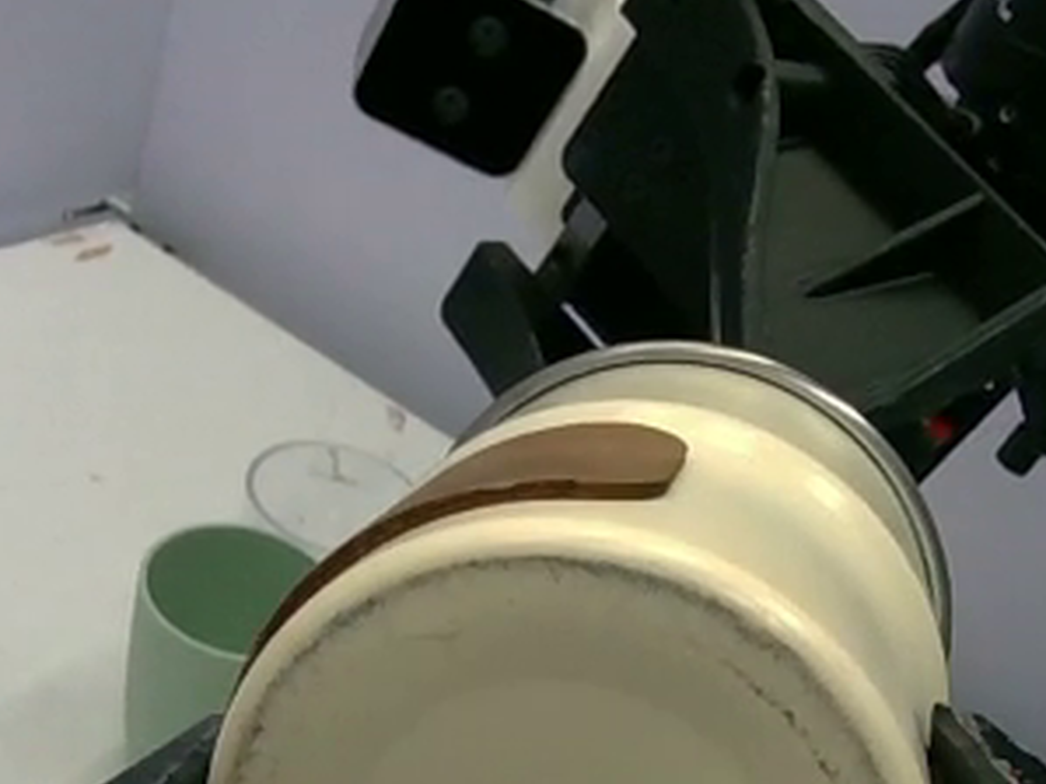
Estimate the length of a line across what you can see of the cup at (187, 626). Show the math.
True size ≈ 9.2 cm
Edges: (127, 726), (249, 526)
Size in pixels = √((249 − 127)² + (726 − 526)²) = 234 px
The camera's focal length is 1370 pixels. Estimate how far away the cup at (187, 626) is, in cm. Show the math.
Depth = focal length × true size ÷ size in pixels = 1370 × 9.2 ÷ 234 = 53.9 cm
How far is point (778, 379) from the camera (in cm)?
17.1
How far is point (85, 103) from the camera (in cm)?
86.9
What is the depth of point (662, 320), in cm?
28.4
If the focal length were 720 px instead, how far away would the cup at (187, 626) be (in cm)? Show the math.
Depth = focal length × true size ÷ size in pixels = 720 × 9.2 ÷ 234 = 28.3 cm
